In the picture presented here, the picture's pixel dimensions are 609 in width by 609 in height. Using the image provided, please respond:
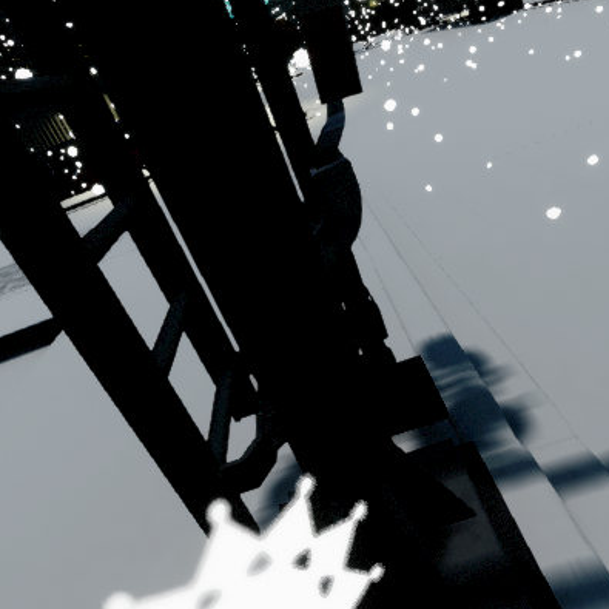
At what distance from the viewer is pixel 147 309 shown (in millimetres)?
7621

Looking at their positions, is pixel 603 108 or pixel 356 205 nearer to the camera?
pixel 356 205

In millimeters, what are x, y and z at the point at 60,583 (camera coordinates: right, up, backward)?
(-1689, -1935, -3565)

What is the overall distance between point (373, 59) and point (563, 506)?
39959 mm

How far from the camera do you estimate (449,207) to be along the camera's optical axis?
24.5ft

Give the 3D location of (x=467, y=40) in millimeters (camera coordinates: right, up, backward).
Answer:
(8864, 14282, -25885)

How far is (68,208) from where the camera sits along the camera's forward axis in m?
22.2

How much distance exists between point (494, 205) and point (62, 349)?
6.65 m

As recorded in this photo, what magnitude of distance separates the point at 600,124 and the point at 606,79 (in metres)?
3.22

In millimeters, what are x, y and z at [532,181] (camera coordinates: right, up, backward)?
(3418, 1856, -7192)

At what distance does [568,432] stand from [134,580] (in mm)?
3047

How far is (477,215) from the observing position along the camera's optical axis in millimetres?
6877

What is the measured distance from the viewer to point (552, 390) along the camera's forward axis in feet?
12.3

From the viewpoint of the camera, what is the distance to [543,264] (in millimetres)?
5214

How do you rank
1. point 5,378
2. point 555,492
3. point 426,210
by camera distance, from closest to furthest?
1. point 555,492
2. point 426,210
3. point 5,378

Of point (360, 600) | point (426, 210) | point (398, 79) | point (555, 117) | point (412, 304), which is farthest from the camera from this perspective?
point (398, 79)

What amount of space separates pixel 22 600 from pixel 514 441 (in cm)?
353

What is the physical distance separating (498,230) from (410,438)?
3.78 metres

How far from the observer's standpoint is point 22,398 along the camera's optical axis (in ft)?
21.3

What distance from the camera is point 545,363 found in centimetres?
400

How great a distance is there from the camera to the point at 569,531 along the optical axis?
254 cm

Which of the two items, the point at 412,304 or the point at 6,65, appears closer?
the point at 412,304

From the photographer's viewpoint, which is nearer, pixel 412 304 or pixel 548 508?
pixel 548 508
